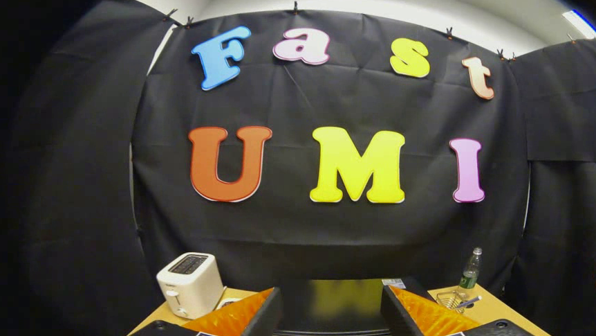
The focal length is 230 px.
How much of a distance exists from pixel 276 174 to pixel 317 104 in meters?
0.306

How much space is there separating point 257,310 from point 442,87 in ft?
3.239

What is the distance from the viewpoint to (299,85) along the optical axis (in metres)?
0.751

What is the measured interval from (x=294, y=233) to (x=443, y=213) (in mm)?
545

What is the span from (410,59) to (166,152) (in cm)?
102.8

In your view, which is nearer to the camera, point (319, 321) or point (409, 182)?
point (319, 321)

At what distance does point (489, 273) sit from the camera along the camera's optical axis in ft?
1.899

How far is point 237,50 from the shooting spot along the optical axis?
74.7 centimetres

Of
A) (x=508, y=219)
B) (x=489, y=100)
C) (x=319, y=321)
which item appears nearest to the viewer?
(x=319, y=321)

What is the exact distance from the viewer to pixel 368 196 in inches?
27.99

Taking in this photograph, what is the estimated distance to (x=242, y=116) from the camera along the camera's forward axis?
0.742m

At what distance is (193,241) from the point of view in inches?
27.38

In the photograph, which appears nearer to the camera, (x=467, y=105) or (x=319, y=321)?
(x=319, y=321)

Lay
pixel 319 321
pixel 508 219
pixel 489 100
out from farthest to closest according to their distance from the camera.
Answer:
pixel 489 100 → pixel 508 219 → pixel 319 321

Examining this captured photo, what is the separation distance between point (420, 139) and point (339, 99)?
1.115 feet

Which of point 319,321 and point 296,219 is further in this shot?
point 296,219

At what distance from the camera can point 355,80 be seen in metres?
0.753

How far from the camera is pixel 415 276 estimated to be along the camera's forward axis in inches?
25.02

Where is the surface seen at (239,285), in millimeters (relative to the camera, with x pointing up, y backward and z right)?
(-464, -678, -233)

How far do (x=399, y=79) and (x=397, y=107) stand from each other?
0.141 m

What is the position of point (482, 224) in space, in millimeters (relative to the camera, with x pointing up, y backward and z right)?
(-236, -628, 735)

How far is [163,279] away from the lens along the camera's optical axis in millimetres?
400

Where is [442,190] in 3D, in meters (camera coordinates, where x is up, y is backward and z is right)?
(-0.080, -0.678, 0.525)
